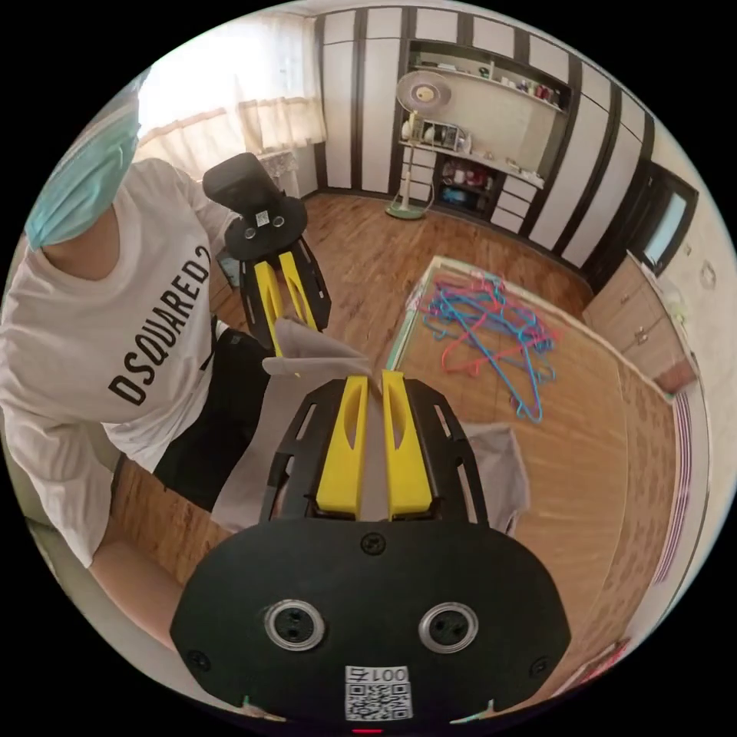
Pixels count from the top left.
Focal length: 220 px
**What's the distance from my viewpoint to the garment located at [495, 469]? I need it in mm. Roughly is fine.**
about 431 millimeters

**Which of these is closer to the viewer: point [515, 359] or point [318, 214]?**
point [515, 359]

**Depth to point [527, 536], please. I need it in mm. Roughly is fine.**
about 365 millimeters

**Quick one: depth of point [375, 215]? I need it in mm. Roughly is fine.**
about 2072 millimeters

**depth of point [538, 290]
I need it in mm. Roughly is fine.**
about 1568 millimeters

